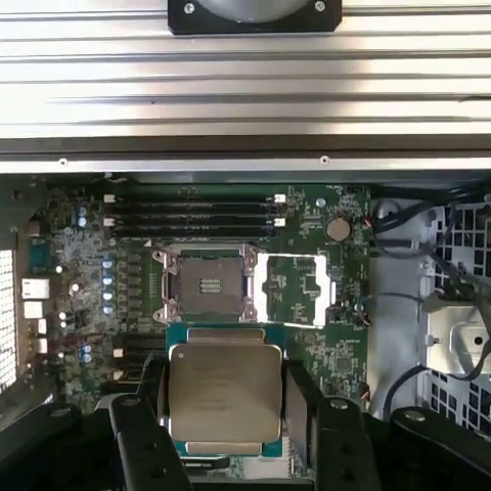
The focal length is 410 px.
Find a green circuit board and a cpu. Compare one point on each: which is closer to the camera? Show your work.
Green circuit board: pixel (80, 256), depth ≈ 36.8 cm
Cpu: pixel (226, 398), depth ≈ 15.4 cm
Comparison: 15.4 < 36.8
Closer: cpu
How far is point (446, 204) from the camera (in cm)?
35.6
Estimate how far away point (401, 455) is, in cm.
10.8
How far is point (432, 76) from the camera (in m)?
0.210
